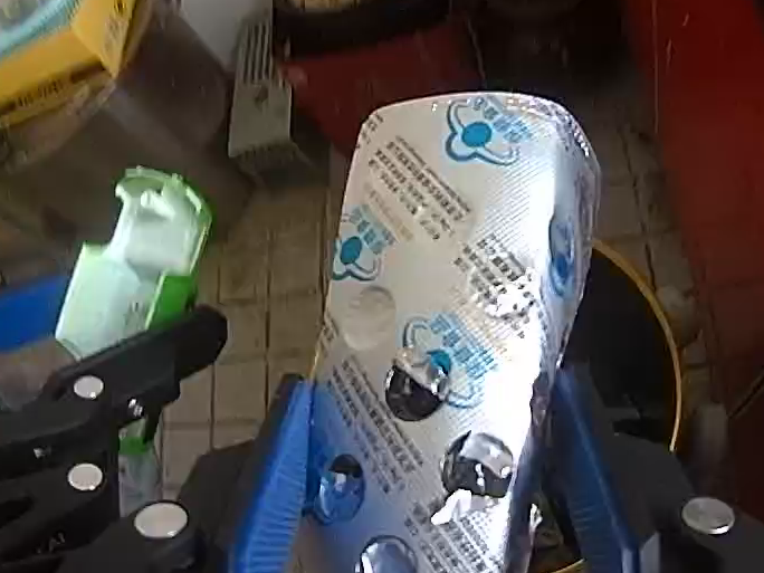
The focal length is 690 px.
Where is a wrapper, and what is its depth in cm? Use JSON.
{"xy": [471, 198], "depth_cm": 12.0}
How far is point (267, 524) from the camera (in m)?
0.08
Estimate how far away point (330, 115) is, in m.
1.02
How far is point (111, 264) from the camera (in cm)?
18.2
